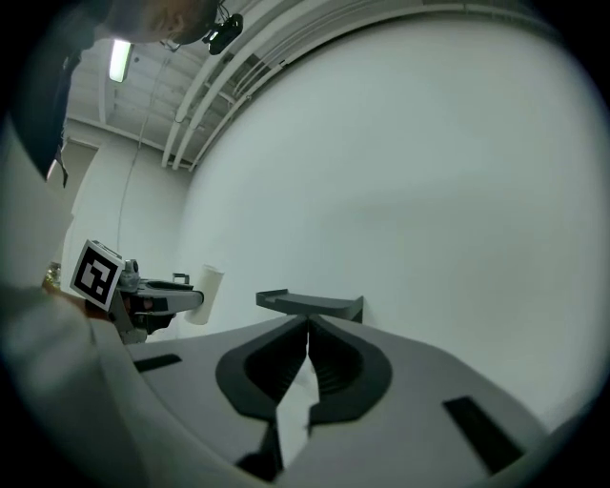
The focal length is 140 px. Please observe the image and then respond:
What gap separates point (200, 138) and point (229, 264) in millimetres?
2126

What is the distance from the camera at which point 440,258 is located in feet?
0.57

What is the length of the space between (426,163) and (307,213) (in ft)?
0.86

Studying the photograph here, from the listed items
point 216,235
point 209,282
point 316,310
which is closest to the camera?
point 316,310

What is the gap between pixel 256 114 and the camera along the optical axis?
28.14 inches

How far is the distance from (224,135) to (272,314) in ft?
5.26

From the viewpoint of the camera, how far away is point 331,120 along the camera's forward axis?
33.8cm

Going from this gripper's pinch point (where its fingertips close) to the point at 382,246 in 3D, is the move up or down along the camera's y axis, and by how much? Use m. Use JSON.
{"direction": "up", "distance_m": 0.049}

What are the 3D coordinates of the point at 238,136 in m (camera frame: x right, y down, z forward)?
(-0.470, -0.728, 0.784)

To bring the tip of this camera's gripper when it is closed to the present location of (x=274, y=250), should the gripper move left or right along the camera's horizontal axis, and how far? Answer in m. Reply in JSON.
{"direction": "left", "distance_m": 0.080}

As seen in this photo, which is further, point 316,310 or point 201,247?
point 201,247

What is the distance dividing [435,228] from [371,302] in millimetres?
160

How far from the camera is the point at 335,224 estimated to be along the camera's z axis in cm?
28.2

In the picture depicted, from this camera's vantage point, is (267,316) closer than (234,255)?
Yes

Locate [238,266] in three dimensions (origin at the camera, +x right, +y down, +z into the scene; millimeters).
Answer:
(-236, 75, 458)

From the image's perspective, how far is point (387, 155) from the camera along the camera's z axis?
0.783 feet

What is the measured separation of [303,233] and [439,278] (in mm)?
270

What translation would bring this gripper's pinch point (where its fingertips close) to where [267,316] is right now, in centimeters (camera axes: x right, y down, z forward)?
(-10.1, 13.9, 24.2)

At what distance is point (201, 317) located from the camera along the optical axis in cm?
19.5

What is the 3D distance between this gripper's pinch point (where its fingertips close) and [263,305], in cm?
15.2

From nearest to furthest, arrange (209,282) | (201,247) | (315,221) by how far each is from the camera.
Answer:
(209,282) → (315,221) → (201,247)

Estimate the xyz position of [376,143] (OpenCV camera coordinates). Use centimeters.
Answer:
(14.7, -21.6, 25.4)

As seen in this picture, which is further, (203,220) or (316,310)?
(203,220)

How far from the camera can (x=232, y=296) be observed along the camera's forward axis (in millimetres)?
460

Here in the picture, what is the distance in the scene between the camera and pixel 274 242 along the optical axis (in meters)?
0.37

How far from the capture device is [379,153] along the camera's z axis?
248mm
